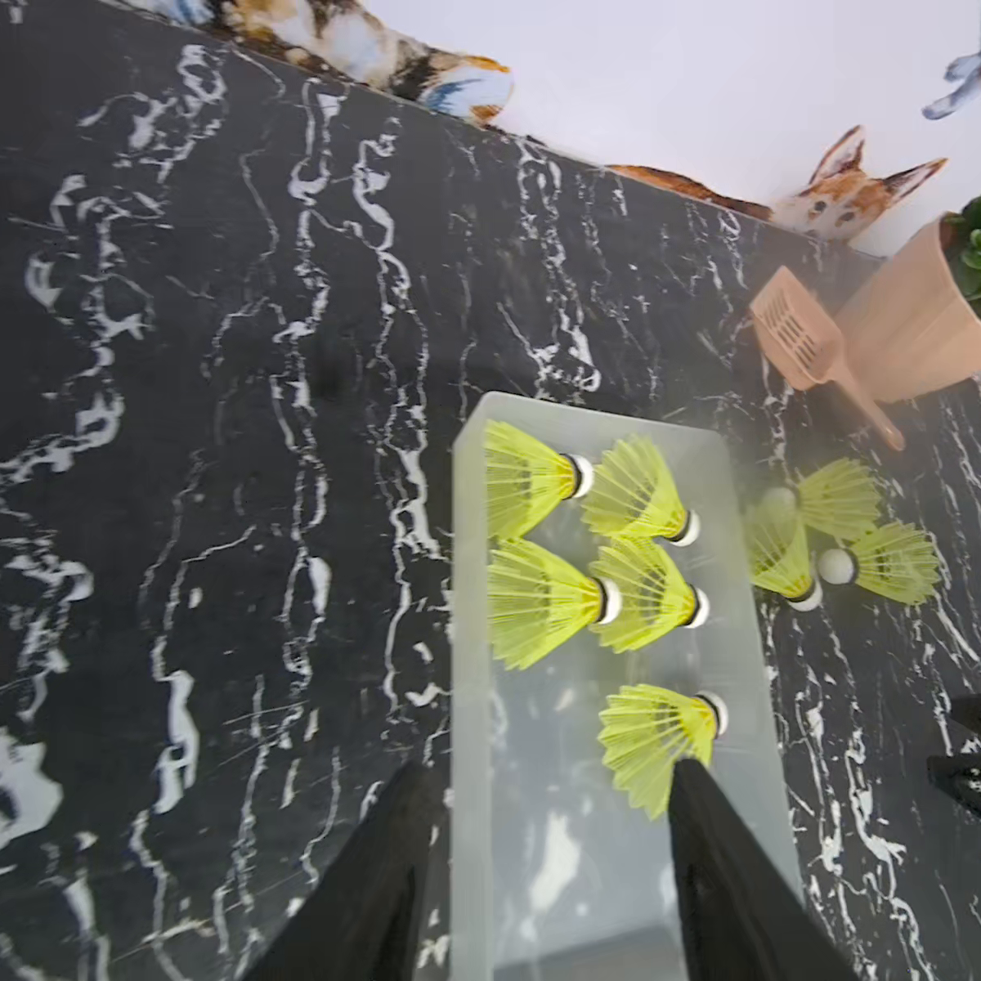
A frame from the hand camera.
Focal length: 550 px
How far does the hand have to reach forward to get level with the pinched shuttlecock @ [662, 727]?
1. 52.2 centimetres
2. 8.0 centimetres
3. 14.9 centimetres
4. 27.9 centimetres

3

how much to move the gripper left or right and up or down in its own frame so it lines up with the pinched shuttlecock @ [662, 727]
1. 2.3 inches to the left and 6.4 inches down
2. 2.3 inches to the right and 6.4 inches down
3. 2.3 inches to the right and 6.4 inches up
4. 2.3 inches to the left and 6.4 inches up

2

